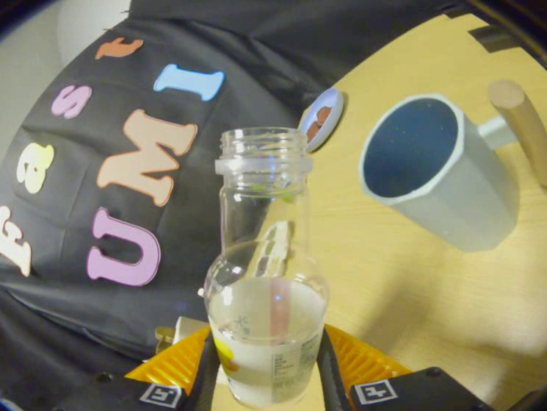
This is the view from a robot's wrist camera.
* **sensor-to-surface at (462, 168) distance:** 4.1 inches
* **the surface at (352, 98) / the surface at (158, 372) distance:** 26.7 inches
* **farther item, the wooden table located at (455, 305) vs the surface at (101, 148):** the surface at (101, 148)
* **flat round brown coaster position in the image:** not in frame
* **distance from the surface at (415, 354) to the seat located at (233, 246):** not in this picture
